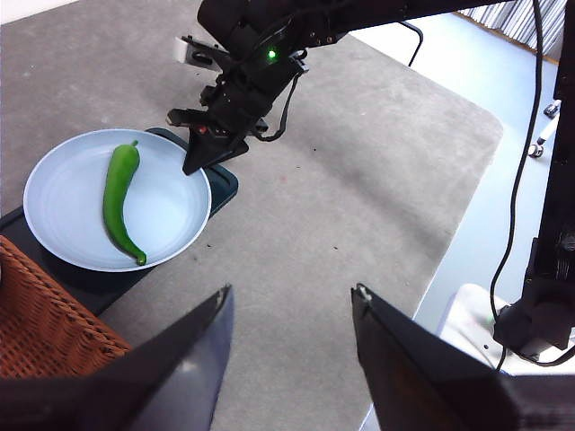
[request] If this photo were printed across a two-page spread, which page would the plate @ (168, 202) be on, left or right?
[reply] left
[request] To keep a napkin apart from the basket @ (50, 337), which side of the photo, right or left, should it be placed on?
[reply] right
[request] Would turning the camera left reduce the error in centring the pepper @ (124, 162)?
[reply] yes
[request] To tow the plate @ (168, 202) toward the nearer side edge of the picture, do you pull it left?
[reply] yes
